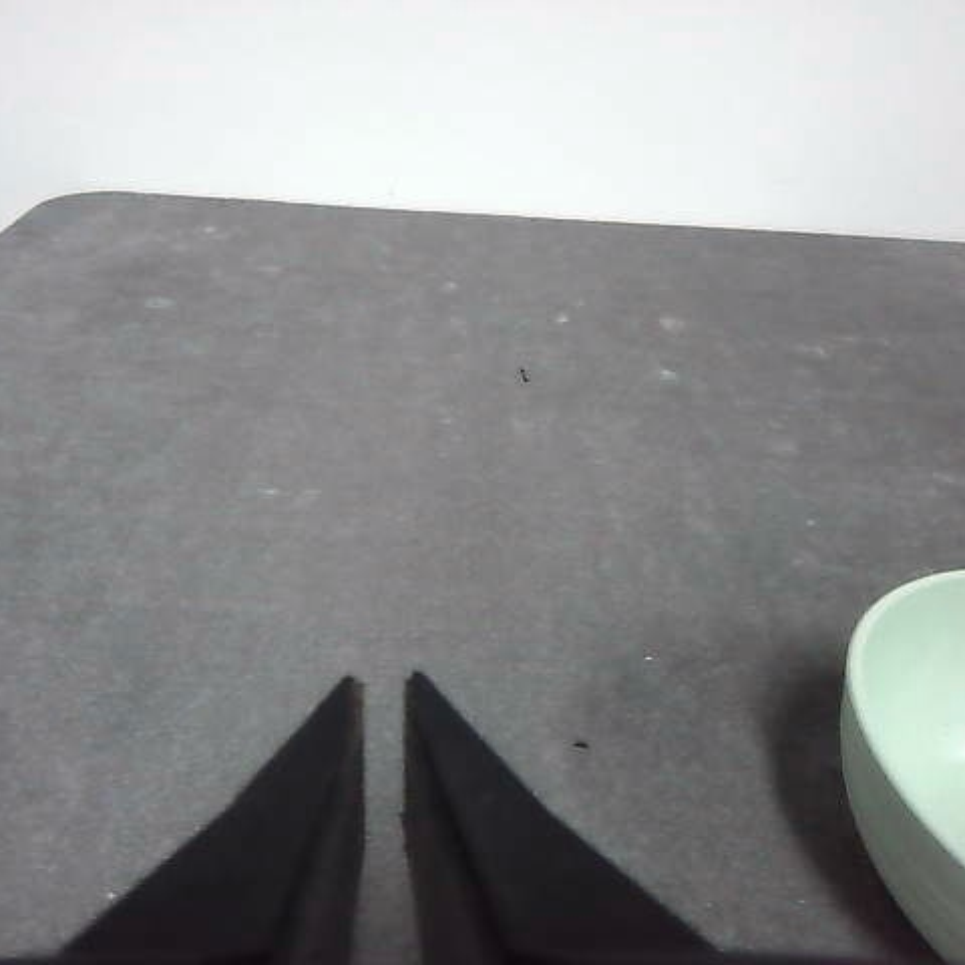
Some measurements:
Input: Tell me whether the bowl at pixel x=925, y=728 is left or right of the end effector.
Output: Right
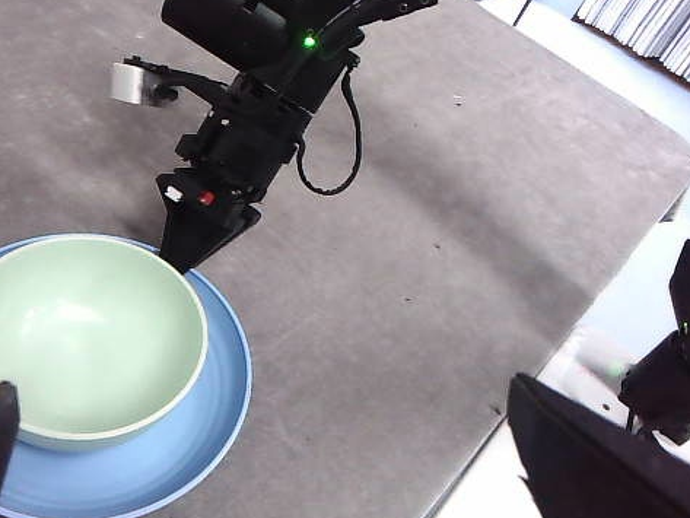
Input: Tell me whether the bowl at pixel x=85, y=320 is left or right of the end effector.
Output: Left
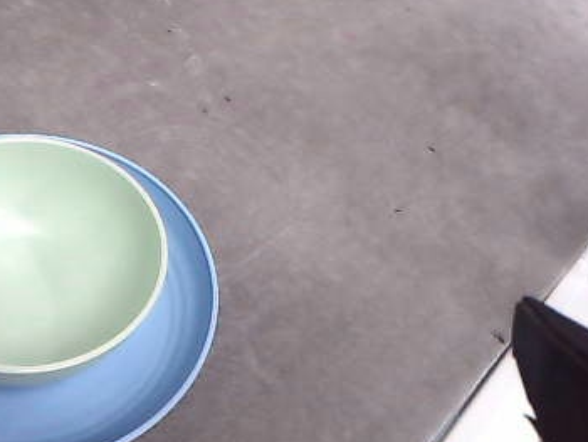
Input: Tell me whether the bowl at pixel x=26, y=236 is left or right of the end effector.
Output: Left
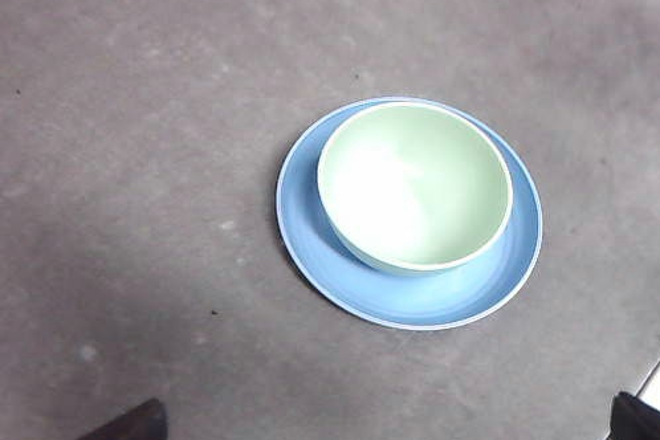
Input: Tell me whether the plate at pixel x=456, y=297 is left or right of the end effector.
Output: Right
